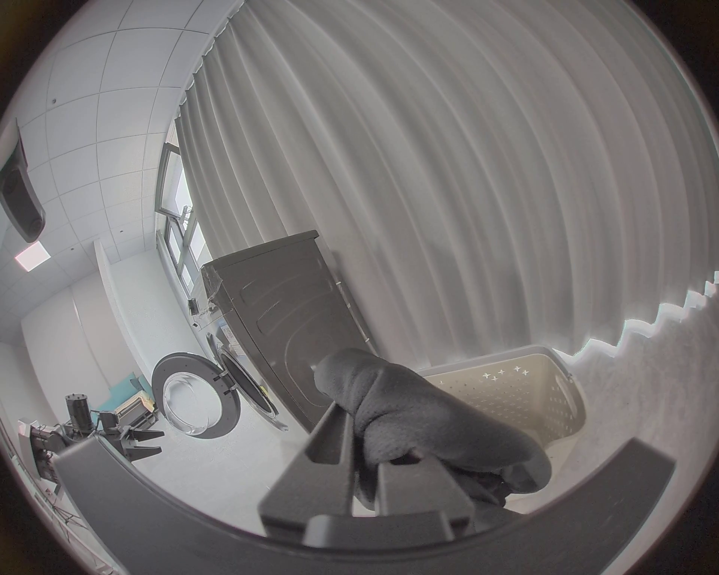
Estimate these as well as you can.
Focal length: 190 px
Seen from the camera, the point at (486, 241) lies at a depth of 584 millimeters.
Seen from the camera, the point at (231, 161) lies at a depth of 884 millimeters.
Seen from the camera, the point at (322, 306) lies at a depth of 619 millimeters.
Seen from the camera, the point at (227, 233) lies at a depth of 1152 millimeters.
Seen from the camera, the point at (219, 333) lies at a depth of 447 millimeters.
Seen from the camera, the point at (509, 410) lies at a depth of 416 millimeters.
